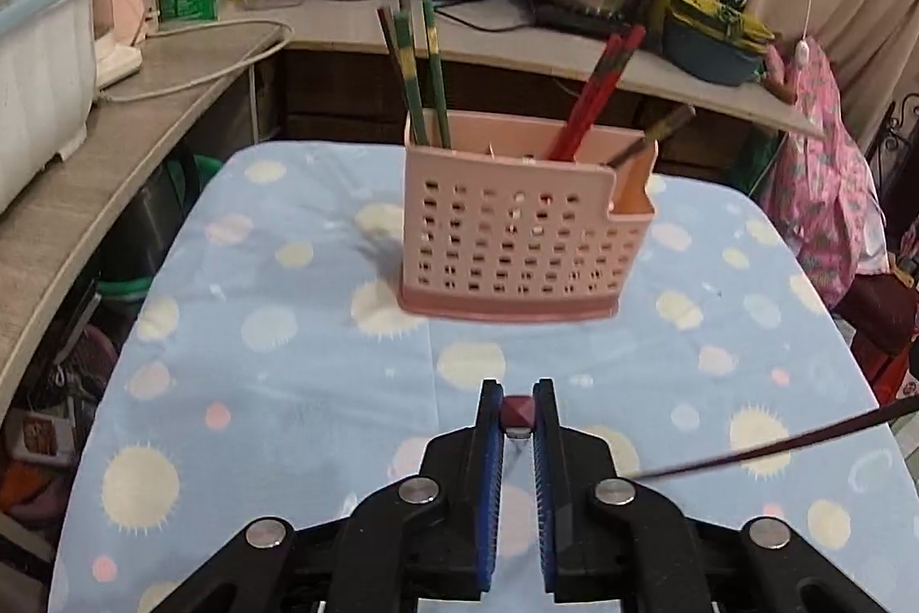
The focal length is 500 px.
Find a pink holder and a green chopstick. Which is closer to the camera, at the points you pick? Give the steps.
Pink holder: at (509, 236), depth ≈ 34.6 cm
Green chopstick: at (405, 38), depth ≈ 23.2 cm
Depths: 23.2 < 34.6
Closer: green chopstick
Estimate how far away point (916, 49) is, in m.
1.009
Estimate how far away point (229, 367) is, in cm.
31.3
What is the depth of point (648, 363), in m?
0.390
